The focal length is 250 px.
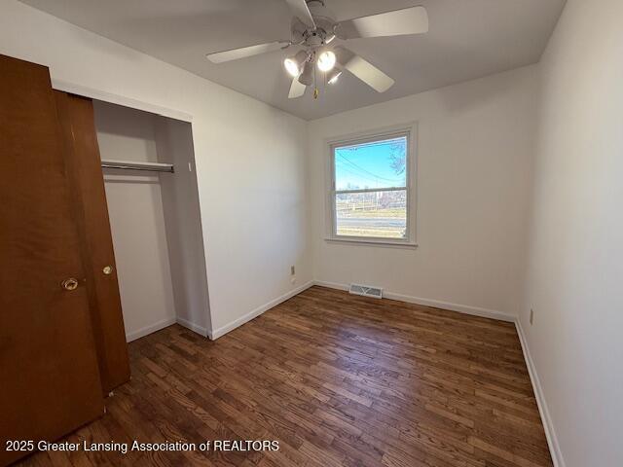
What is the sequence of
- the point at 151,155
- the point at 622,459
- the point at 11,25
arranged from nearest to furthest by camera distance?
the point at 622,459
the point at 11,25
the point at 151,155

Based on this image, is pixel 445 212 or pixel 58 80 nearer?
pixel 58 80

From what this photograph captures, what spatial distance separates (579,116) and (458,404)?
5.98 ft

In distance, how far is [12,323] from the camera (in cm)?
129

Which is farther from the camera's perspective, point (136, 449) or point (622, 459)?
point (136, 449)

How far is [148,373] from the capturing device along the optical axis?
2064mm

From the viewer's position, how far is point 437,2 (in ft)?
4.93

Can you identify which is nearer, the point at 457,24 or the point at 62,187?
the point at 62,187

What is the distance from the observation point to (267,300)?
3.18 meters

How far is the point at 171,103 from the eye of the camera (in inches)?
85.3

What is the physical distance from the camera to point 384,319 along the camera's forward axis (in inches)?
112

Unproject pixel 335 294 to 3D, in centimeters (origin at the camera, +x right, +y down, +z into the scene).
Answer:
(35, 89, 363)

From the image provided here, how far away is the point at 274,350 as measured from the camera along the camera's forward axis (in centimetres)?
233

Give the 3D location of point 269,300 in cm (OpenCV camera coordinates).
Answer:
(-55, 86, 321)

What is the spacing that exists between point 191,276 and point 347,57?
2439 mm

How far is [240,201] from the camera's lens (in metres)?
2.77

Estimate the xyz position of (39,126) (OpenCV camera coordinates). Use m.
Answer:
(-1.49, -0.58, 1.35)

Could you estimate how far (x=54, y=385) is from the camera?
4.74ft

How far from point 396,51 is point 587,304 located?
207cm

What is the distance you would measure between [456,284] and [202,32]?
3.39 m

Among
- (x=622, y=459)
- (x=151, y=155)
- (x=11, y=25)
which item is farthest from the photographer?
(x=151, y=155)

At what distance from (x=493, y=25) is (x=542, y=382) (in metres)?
2.44

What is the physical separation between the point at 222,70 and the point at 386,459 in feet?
10.0
